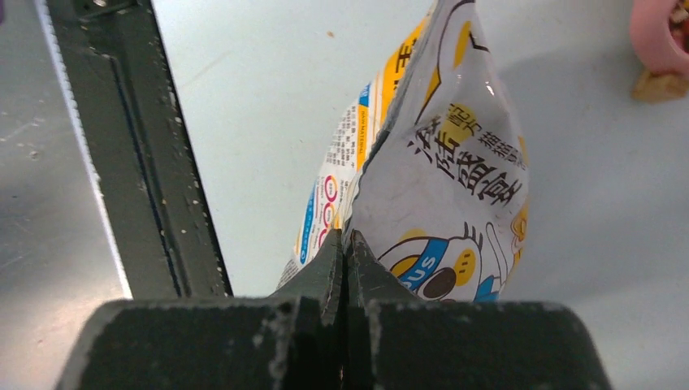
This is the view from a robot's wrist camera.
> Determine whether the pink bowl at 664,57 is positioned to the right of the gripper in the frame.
Yes
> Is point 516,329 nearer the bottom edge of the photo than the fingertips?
Yes.
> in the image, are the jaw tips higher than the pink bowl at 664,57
No.
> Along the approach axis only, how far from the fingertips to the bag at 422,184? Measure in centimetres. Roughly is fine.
Close to 4 centimetres.
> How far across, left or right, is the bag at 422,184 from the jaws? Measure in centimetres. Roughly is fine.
4 centimetres right.
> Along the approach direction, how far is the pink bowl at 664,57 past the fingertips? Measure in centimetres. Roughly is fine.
22 centimetres in the pointing direction.
